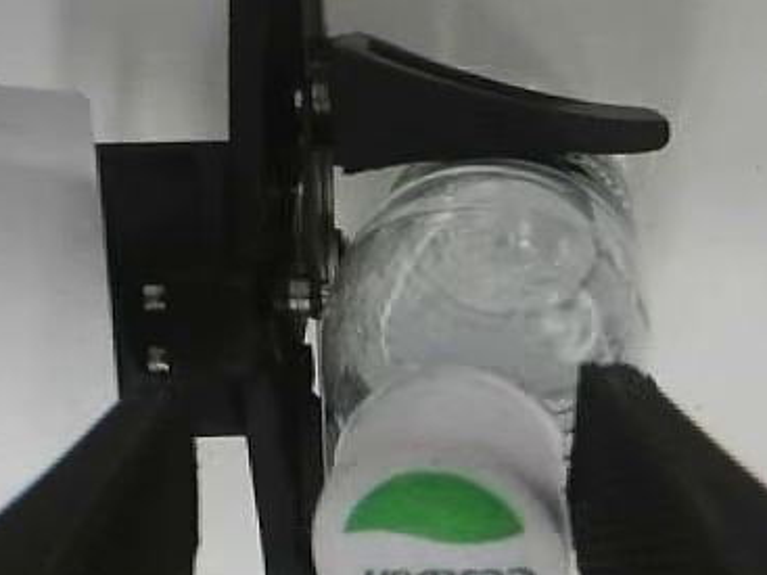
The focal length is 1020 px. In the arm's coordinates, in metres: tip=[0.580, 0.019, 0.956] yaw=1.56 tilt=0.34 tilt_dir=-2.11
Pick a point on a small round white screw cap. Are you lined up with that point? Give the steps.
Small round white screw cap: at (444, 548)
Spot straight below the gripper: (404, 412)
Error right in the picture ≈ 0.007 m
Error up in the picture ≈ -0.013 m
Picture right, in the arm's axes = (cos(yaw), sin(yaw)) = (cos(1.56), sin(1.56)) = (0.011, 1.000)
Picture up, in the arm's axes = (-sin(yaw), cos(yaw)) = (-1.000, 0.011)
Move = error right · picture right + error up · picture up = 0.007 · (0.011, 1.000) + (-0.013) · (-1.000, 0.011) = (0.013, 0.007) m
New position = tip + move = (0.580, 0.019) + (0.013, 0.007) = (0.593, 0.026) m
Length of the move = √(0.013² + 0.007²) = 0.015 m
Lined up (within 0.02 m)? 0.015 < 0.02, so yes
